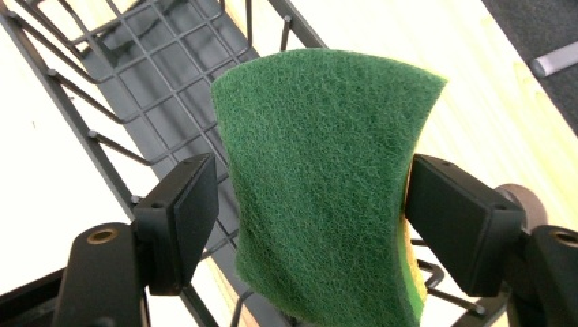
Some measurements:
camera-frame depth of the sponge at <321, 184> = 0.086 m
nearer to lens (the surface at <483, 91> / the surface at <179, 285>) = the surface at <179, 285>
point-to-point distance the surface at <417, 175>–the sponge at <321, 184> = 0.030 m
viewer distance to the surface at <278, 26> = 0.229 m
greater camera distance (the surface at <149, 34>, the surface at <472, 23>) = the surface at <472, 23>
